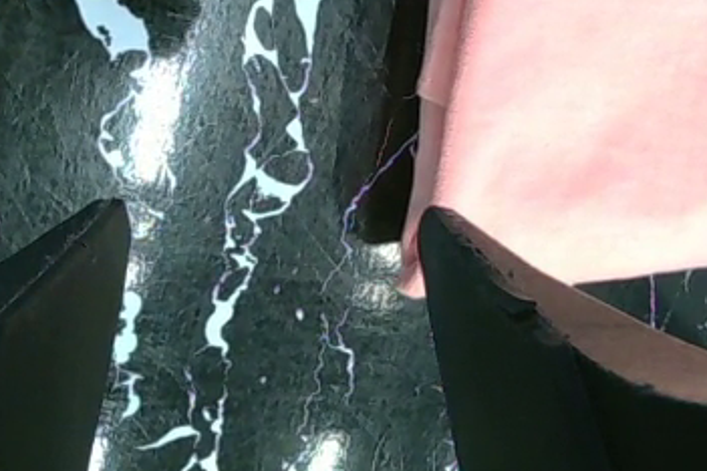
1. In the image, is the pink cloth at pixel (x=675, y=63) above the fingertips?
Yes.
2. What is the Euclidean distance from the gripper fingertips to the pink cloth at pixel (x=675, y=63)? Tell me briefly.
I estimate 7 inches.
